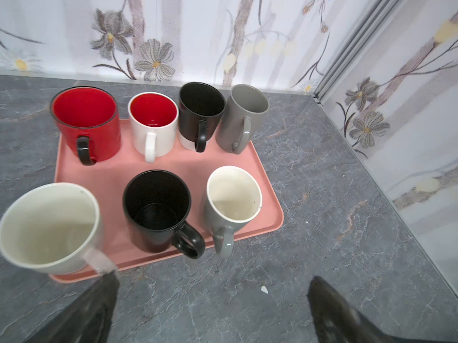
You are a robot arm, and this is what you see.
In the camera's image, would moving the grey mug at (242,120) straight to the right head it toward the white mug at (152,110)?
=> No.
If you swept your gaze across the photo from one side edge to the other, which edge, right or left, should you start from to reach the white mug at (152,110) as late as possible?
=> Right.
